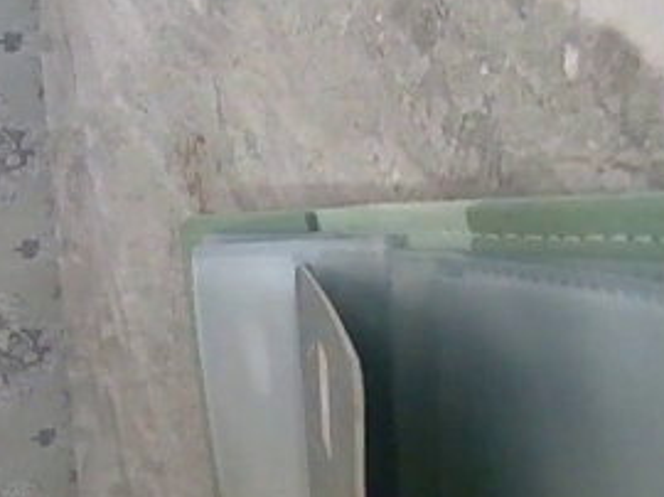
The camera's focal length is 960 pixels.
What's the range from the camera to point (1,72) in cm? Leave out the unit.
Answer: 55.7
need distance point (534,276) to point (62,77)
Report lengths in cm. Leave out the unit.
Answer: 37.9
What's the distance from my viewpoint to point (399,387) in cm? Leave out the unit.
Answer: 11.1
